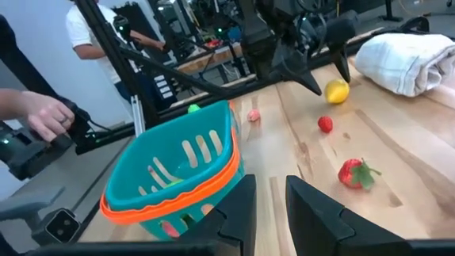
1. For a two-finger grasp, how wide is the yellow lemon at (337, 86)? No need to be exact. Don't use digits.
four centimetres
